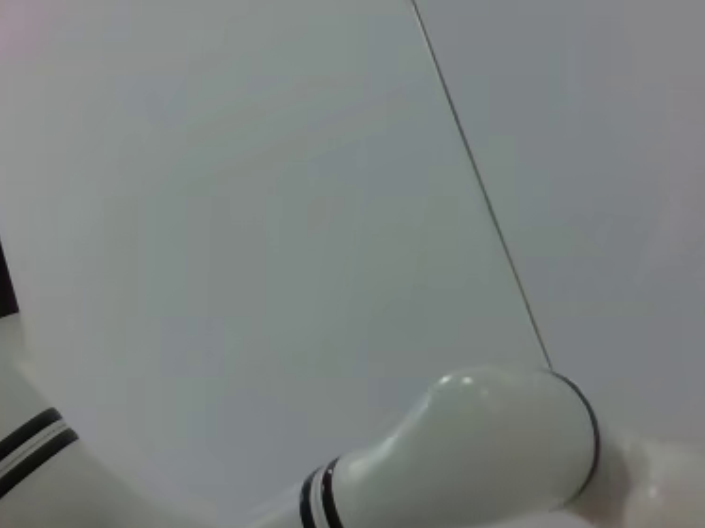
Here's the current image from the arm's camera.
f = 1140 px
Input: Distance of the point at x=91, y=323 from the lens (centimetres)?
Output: It's about 95.4 centimetres away.
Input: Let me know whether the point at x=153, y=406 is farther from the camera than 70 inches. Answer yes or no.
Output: No
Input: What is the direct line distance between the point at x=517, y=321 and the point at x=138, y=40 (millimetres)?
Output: It comes to 410 millimetres.
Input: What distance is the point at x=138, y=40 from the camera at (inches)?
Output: Close to 39.2 inches.
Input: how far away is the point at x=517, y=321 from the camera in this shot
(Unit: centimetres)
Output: Roughly 89.1 centimetres.
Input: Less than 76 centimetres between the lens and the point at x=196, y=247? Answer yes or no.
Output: No
